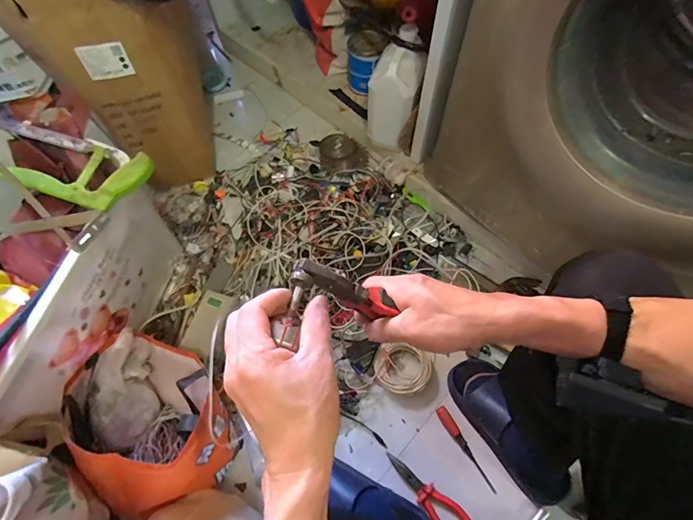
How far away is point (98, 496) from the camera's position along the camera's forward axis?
2.069 ft

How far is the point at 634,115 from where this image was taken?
1.777 feet

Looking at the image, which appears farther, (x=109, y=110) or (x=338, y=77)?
(x=338, y=77)

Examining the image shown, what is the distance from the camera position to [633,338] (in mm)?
312

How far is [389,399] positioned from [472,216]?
0.428 metres

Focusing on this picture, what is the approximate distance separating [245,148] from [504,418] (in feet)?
2.966

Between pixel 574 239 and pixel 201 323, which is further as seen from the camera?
pixel 201 323

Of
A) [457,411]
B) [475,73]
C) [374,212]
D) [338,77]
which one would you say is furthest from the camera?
[338,77]

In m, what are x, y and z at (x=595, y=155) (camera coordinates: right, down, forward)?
(0.359, -0.150, 0.545)

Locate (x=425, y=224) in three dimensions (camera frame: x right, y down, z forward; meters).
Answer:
(0.190, -0.087, 0.910)

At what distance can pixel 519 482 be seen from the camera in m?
0.707

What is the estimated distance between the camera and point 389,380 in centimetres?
75.7

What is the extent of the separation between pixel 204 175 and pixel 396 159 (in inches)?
20.88

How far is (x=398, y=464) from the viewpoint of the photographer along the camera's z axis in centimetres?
72.1

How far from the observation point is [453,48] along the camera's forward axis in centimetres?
62.3

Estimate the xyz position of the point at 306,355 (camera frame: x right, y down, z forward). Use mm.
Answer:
(-30, 71, 282)

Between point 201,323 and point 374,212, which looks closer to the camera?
point 201,323

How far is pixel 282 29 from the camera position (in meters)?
1.207

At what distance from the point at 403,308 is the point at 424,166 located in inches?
24.63

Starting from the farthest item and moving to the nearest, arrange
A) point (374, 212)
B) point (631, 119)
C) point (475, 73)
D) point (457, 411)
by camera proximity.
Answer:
point (374, 212) > point (457, 411) > point (475, 73) > point (631, 119)

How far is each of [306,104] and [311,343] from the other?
39.97 inches

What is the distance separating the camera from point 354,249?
34.10 inches

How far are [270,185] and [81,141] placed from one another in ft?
1.303
